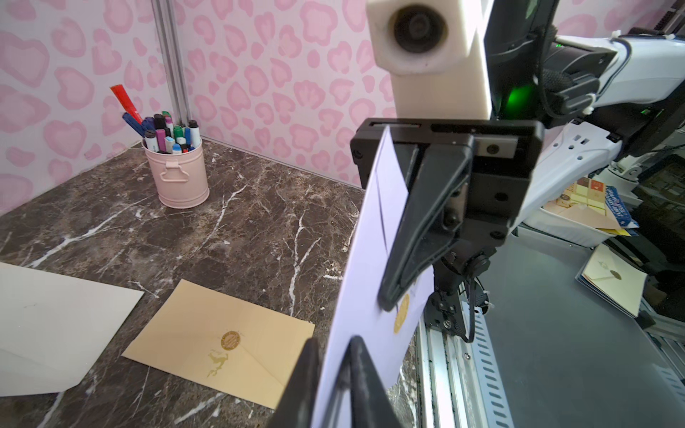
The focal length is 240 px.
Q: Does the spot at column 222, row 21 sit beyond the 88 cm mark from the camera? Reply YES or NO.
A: NO
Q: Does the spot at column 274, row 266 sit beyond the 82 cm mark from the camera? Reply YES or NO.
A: NO
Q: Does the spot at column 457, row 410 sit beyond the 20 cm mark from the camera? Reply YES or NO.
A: YES
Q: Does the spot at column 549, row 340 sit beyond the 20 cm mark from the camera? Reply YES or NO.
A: YES
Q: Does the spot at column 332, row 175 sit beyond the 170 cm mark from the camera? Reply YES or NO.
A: NO
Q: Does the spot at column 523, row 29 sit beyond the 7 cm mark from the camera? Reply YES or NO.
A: YES
